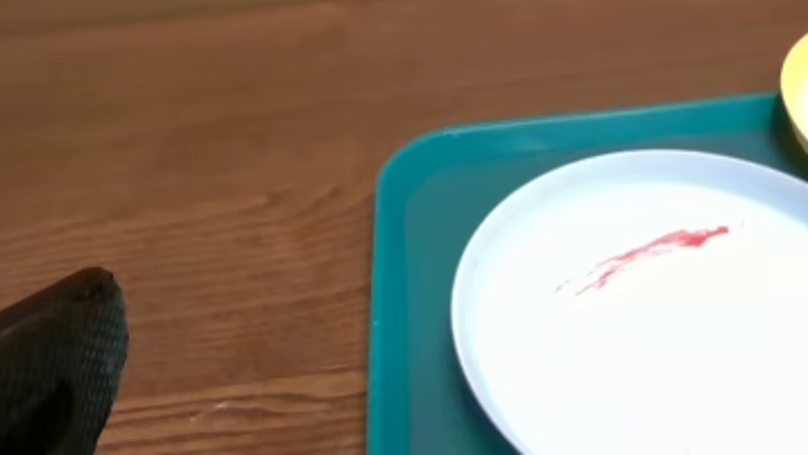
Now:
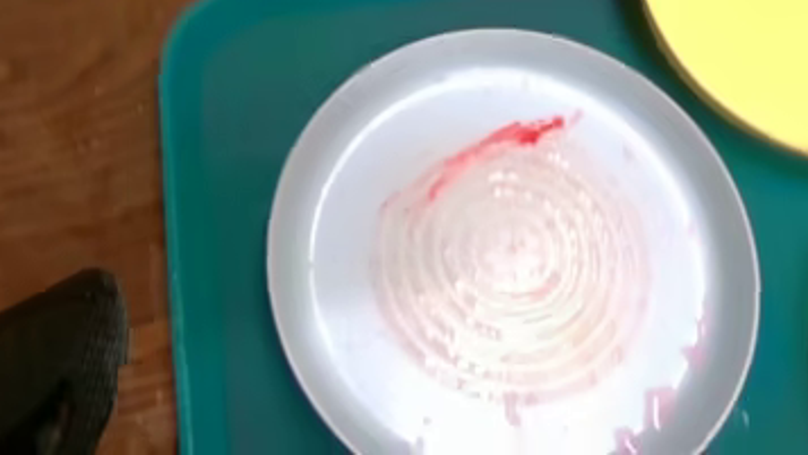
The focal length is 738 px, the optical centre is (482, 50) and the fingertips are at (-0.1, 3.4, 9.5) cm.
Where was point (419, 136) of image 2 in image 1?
[586, 236]
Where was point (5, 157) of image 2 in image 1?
[256, 252]
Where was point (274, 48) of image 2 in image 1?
[464, 181]
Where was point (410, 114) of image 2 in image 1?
[577, 219]
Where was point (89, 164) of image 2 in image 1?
[316, 258]
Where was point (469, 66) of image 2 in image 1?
[631, 182]
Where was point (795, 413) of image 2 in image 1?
out of view
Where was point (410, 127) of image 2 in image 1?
[577, 229]
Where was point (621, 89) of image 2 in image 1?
[784, 197]
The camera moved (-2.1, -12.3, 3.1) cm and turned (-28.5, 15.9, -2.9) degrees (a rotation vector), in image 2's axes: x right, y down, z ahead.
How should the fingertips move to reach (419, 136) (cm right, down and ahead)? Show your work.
Match in image 1: (586, 236)
Lens distortion: small
Without the rotation = (586, 236) rotated by (28.5, -15.9, 2.9) degrees = (376, -142)
Disparity in y = -142 - 136 = -278 px
Pixels from centre = -142 - 50 = -192 px
Depth = (focal length × move down - pixels from centre × move ahead) / disparity = (738 × (-12.3) - (-192) × 3.1) / (-278) = (-9077.4 - (-595.2)) / (-278) = -8482.2 / (-278) = 30.5 cm
Right of the camera = (x - centre x) × depth / focal length = (419 - 482) × 30.5 / 738 = -2.6 cm
Down from the camera = (y - centre y) × depth / focal length = (136 - 50) × 30.5 / 738 = 3.6 cm
Offset = (right, down, depth) - fingertips = (-2.6, 3.6, 30.5) - (-0.1, 3.4, 9.5) = (-2.5, 0.2, 21.0) cm
Is that point where the fingertips would close? no
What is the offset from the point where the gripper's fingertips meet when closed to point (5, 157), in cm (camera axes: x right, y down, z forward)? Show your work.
Match in image 1: (256, 252)
Lens distortion: small
Without the rotation = (256, 252) rotated by (28.5, -15.9, 2.9) degrees = (1, -143)
Disparity in y = -143 - 157 = -300 px
Pixels from centre = -143 - 50 = -193 px
Depth = (focal length × move down - pixels from centre × move ahead) / disparity = (738 × (-12.3) - (-193) × 3.1) / (-300) = (-9077.4 - (-598.3)) / (-300) = -8479.1 / (-300) = 28.3 cm
Right of the camera ≈ -18.5 cm
Down from the camera ≈ 4.2 cm
Offset = (right, down, depth) - fingertips = (-18.5, 4.2, 28.3) - (-0.1, 3.4, 9.5) = (-18.4, 0.8, 18.8) cm
Is that point where the fingertips would close? no
